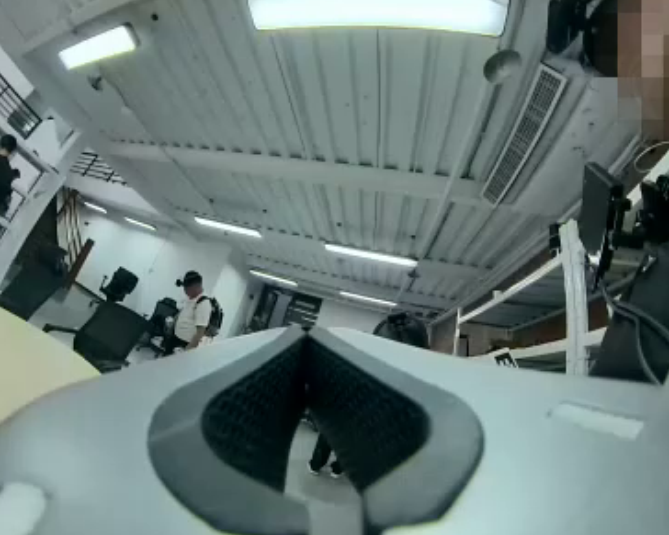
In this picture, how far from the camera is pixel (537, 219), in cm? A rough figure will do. It's about 269 cm away.
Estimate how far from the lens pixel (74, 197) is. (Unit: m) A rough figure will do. Its depth is about 5.51 m.
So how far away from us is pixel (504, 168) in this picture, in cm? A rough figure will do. It's about 182 cm away.
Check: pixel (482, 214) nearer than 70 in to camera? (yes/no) no
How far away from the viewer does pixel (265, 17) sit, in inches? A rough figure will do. Pixel (265, 17) sits about 39 in away.
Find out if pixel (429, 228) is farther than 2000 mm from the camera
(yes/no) yes
